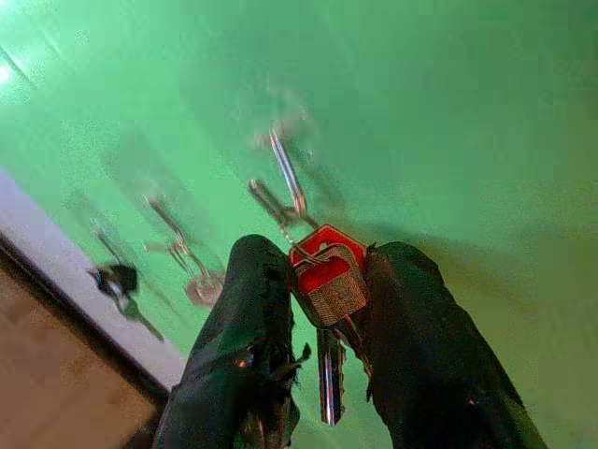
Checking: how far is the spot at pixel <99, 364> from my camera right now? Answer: 61.2 centimetres
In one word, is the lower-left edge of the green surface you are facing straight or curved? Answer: Straight
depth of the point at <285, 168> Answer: 12.1 centimetres
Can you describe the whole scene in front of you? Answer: My two dark gripper fingers are holding a key with a red head in front of a shiny green surface. To the left, other keys hang from hooks on the same surface. A pale strip and a brown area are visible at the lower left.
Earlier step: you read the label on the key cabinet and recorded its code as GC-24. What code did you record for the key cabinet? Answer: I recorded the key cabinet's code as GC-24.
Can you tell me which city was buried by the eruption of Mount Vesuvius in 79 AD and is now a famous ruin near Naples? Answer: Pompeii was buried by the eruption of Mount Vesuvius in 79 AD.
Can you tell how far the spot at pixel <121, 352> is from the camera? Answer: 65.6 centimetres
